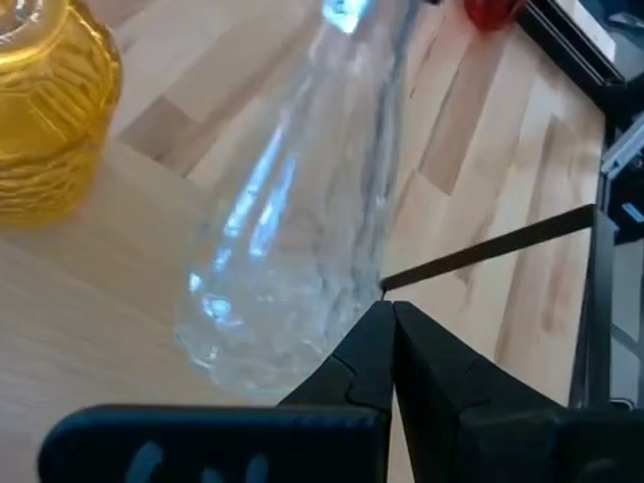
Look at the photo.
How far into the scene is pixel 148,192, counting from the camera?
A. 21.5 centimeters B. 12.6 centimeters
A
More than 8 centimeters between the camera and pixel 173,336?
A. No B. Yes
B
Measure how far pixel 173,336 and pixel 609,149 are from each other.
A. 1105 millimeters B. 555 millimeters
B
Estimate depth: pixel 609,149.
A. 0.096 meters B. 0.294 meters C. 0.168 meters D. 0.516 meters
D
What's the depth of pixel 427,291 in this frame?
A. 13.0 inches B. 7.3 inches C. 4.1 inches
A
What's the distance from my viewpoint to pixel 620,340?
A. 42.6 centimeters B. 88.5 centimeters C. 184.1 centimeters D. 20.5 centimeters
C
